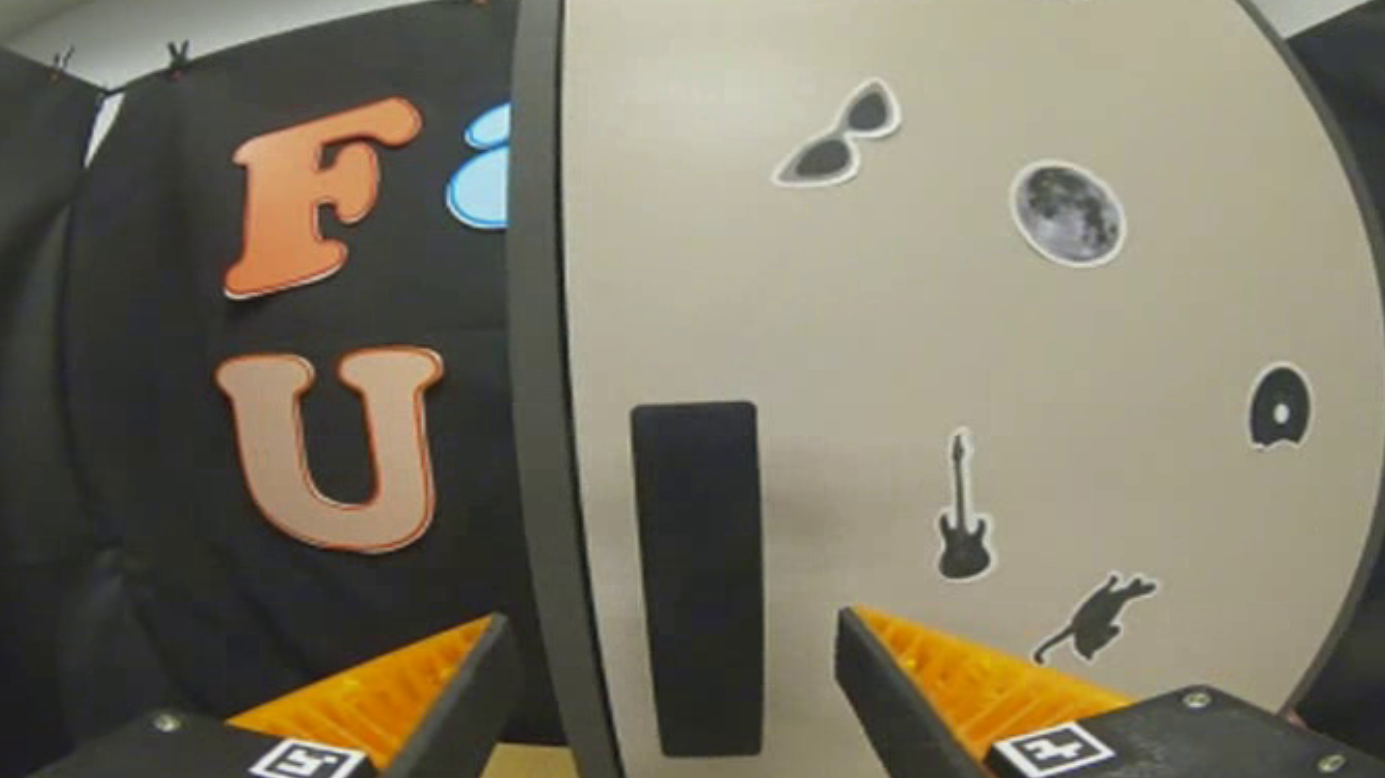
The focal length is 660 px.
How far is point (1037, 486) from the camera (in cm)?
19.8
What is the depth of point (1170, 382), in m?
0.199
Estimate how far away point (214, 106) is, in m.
0.799
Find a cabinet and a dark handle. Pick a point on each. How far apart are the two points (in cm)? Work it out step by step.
Cabinet: pixel (968, 291), depth ≈ 20.5 cm
Dark handle: pixel (696, 577), depth ≈ 19.8 cm
Difference across the image ≈ 14.0 cm
Depth difference = 20.5 − 19.8 = 0.7 cm
Straight-line distance = √(difference across the image² + depth difference²) = √(14.0² + 0.7²) = 14.0 cm
